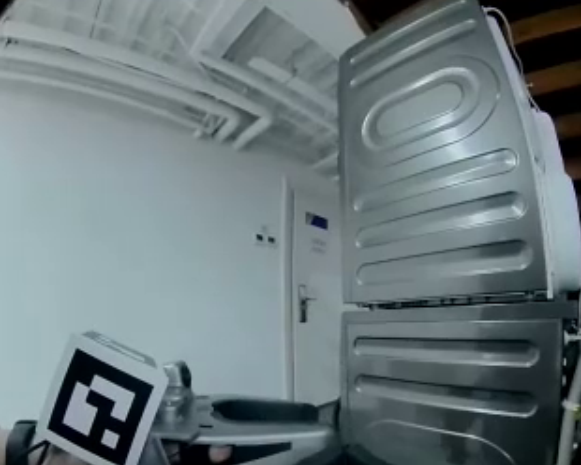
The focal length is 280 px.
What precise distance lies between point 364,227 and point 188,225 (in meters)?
1.57

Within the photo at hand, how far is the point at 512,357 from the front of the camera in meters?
0.35

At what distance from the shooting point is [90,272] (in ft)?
5.16

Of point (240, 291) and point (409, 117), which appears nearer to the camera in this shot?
point (409, 117)

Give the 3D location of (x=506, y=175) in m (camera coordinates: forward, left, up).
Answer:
(0.439, -0.386, 0.127)

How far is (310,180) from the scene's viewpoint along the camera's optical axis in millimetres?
2732

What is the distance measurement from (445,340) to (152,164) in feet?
6.74

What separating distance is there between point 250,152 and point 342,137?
5.702ft

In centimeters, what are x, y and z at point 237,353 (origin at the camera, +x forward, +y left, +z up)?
(191.1, 40.4, -83.4)

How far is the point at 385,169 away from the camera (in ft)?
2.18

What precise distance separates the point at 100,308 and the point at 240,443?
1.79 meters

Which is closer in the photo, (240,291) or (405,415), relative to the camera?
(405,415)

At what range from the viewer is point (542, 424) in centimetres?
27.6

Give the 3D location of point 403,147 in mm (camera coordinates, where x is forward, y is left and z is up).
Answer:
(636, -254, 208)

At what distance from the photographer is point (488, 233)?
0.44m

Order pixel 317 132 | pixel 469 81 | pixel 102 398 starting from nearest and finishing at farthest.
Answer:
pixel 102 398
pixel 469 81
pixel 317 132

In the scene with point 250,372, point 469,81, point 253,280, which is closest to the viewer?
point 469,81

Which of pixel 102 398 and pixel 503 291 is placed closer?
pixel 102 398

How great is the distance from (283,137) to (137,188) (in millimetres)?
1308

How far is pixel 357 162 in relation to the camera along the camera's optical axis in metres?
0.74

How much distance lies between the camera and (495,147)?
1.534 feet

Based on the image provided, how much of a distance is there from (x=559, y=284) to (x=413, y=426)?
41.2 centimetres

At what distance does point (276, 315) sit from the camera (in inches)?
85.39
